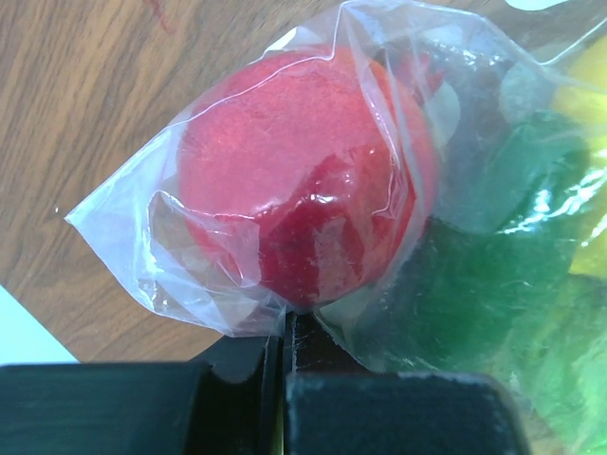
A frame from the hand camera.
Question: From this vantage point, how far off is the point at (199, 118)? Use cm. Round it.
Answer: 12 centimetres

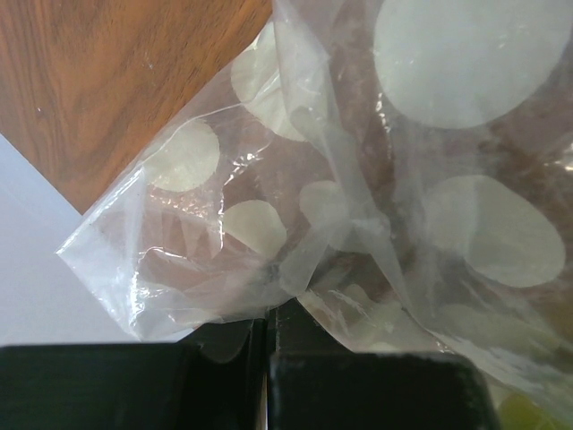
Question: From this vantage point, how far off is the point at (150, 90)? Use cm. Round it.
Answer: 12 centimetres

